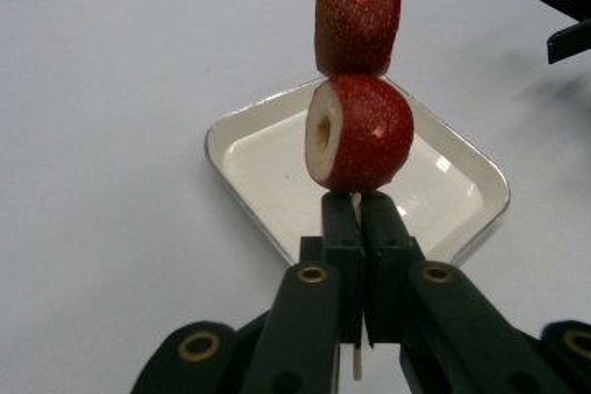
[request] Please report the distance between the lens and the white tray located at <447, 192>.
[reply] The distance between the lens and the white tray located at <447, 192> is 23.3cm.
